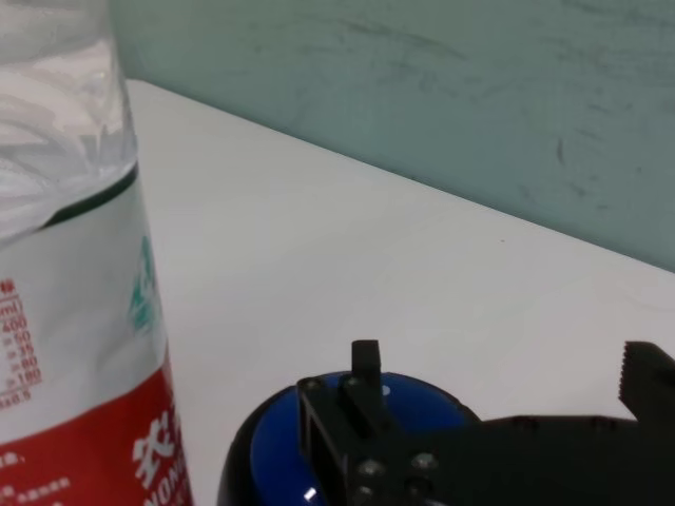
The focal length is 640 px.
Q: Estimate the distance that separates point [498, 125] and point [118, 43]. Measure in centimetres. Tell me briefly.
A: Taking depth into account, point [498, 125] and point [118, 43] are 58.6 centimetres apart.
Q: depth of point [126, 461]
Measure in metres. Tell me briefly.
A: Point [126, 461] lies at roughly 0.123 metres from the camera.
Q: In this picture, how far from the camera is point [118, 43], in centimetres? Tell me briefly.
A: The distance from the camera to point [118, 43] is 80.3 centimetres.
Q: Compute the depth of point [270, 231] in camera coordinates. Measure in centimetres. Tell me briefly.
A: From the lens, point [270, 231] is about 39.6 centimetres away.
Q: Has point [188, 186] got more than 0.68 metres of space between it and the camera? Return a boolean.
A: false
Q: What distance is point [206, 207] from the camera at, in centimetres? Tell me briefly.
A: The z-distance from the camera to point [206, 207] is 43.3 centimetres.
